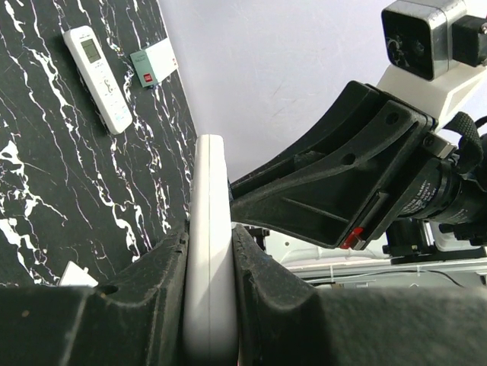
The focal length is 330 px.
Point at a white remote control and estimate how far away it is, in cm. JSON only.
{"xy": [81, 41], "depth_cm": 38.3}
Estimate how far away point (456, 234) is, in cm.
28.7
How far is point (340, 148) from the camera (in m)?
0.20
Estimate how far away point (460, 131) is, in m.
0.21
